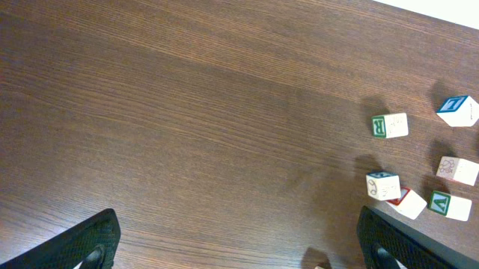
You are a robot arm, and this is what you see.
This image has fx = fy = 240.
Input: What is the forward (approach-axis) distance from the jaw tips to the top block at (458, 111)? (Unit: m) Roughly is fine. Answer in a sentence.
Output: Moving straight along its axis, the tool tip reaches the level of the top block at (458, 111) after 0.24 m.
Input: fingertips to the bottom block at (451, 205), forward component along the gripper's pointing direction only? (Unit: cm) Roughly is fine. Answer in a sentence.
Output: Only counting the approach direction, the bottom block at (451, 205) is forward of the fingertip plane by 18 cm.
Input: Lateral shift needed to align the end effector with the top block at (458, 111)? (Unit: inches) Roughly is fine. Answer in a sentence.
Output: With respect to the gripper tips, the lateral displacement of the top block at (458, 111) is 12 in to the right.
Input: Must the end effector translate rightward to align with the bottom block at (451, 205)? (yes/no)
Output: yes
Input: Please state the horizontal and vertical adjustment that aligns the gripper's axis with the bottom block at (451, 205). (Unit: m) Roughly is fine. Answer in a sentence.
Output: The alignment correction needed for the bottom block at (451, 205) in gripper coordinates is 0.29 m to the right and 0.16 m down.
